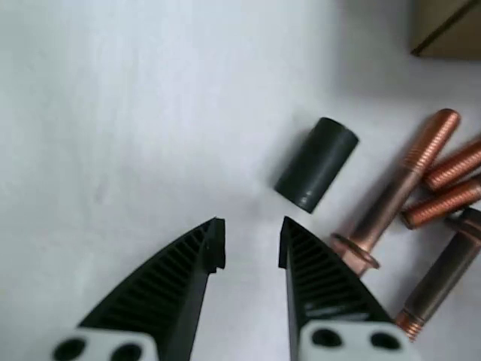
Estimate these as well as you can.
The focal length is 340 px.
Compute the depth of the bolts located at (x=392, y=197) in camera coordinates. Report lengths in millimetres. -> 132 mm
The sleeve located at (x=316, y=164), length end to end? Report lengths in millimetres. -> 35 mm
Width across the sleeve located at (x=316, y=164), please. Report lengths in millimetres. -> 17 mm
